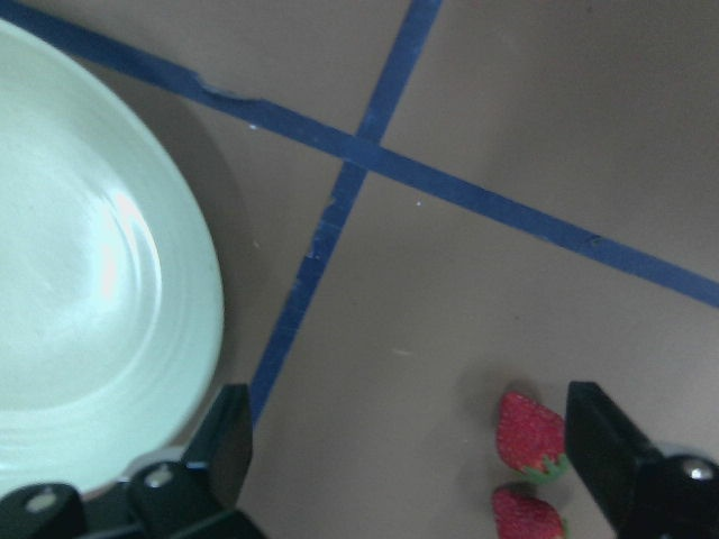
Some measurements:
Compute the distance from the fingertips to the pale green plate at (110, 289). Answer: 12.3 cm
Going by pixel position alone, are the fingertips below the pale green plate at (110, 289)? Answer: yes
